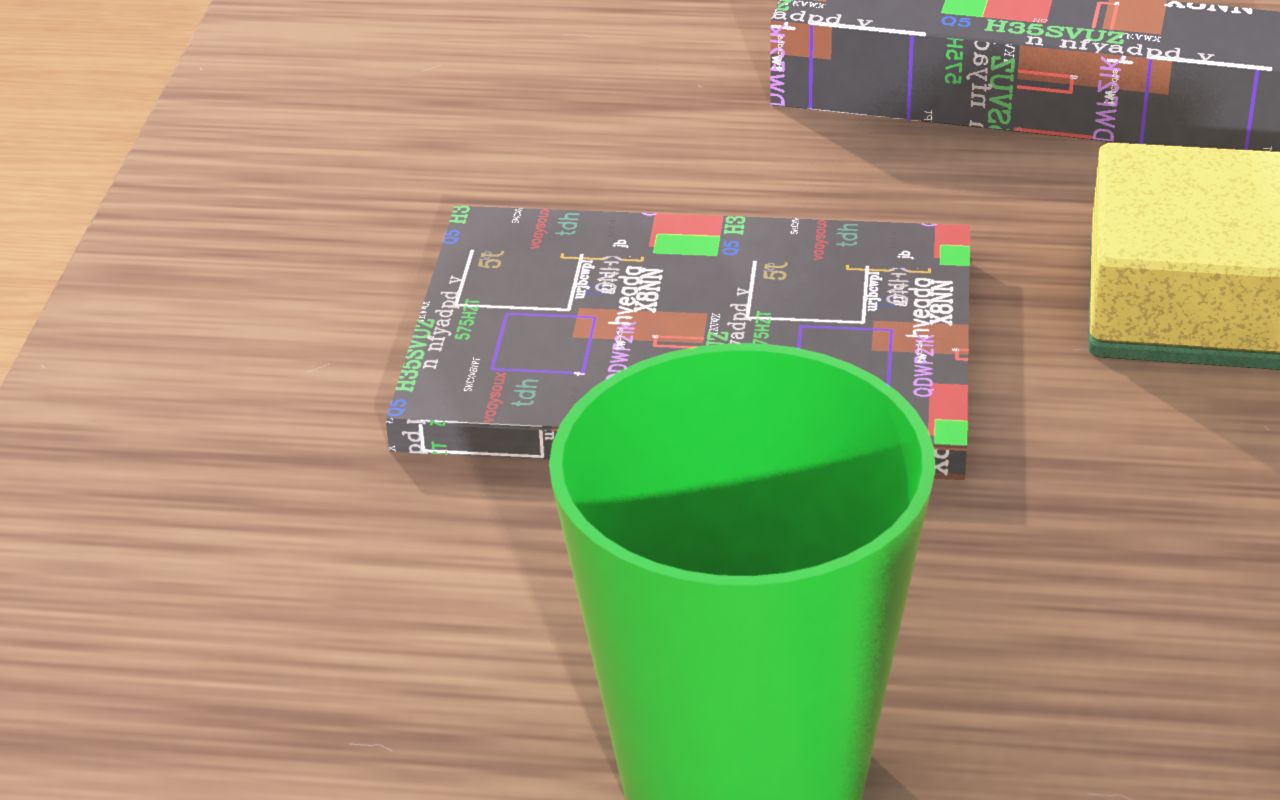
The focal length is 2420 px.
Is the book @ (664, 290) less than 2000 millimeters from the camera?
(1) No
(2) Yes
(2) Yes
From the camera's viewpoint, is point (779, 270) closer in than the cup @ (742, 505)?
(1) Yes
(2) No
(2) No
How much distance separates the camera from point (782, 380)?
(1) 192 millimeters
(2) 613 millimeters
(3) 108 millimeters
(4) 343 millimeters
(2) 613 millimeters
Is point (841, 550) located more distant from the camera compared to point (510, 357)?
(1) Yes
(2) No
(2) No
